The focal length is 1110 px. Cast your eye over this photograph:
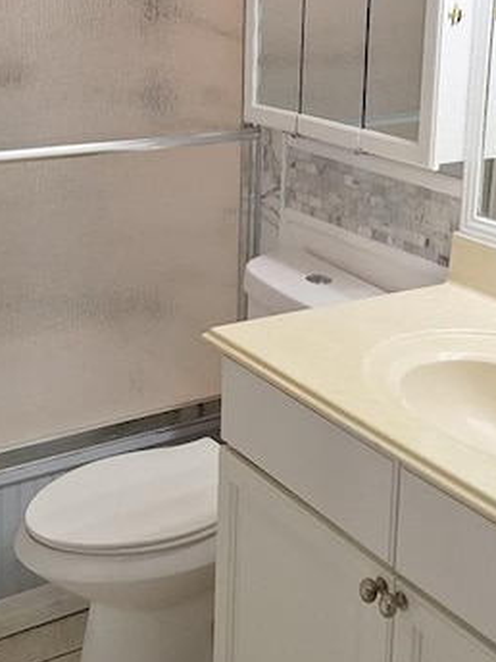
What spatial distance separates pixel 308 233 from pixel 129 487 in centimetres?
68

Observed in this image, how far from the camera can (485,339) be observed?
180 centimetres

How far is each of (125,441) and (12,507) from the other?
0.29 m

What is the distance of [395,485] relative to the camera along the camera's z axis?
1.48 metres

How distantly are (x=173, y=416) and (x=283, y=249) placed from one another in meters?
0.48

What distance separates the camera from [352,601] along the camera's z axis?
1.60m

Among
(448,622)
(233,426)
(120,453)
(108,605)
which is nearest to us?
(448,622)

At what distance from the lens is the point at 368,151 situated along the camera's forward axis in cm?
207

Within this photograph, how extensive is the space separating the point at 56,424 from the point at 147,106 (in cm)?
72

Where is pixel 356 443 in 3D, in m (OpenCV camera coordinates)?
(0.14, 0.15, 1.53)

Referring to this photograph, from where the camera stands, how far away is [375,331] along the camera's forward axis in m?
1.80

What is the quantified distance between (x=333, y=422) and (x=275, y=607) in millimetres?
371

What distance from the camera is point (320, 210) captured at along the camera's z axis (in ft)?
7.96

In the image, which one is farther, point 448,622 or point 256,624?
point 256,624

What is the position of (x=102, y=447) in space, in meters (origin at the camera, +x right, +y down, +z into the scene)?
(-0.33, 0.26, 2.56)

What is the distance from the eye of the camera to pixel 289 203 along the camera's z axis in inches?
98.9

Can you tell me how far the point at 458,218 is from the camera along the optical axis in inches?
80.9

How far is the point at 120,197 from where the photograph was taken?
2390mm

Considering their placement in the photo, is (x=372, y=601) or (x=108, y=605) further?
(x=108, y=605)

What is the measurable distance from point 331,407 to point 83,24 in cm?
109

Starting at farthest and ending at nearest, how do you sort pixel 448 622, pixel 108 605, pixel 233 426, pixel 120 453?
pixel 120 453 > pixel 108 605 > pixel 233 426 > pixel 448 622

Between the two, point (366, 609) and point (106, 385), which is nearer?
point (366, 609)

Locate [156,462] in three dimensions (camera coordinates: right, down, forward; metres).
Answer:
(-0.19, 0.26, 2.31)
